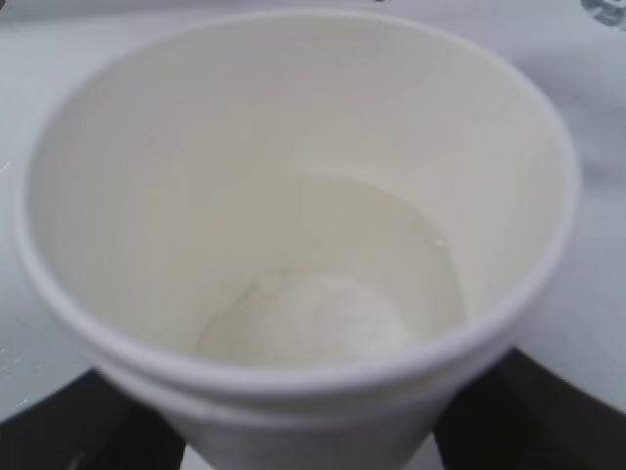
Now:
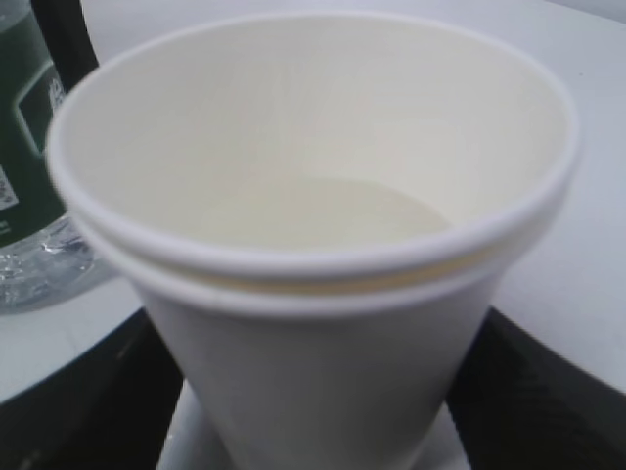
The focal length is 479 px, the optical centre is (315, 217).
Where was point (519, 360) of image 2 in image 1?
on the gripper
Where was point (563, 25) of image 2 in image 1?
out of view
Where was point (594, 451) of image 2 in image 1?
on the gripper
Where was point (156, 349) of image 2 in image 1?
on the gripper
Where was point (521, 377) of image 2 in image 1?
on the gripper
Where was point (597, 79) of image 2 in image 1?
out of view
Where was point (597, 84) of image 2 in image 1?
out of view
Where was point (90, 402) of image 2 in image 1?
on the gripper
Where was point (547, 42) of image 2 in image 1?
out of view
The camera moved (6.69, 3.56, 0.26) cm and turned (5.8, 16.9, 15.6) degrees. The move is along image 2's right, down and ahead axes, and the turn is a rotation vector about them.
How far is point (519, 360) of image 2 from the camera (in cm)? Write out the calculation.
Match in image 1: it moves with the camera, so can't triangulate
Depth ≈ 8.1 cm
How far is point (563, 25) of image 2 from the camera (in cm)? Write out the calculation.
Match in image 1: out of view, so can't triangulate
Depth ≈ 35.0 cm
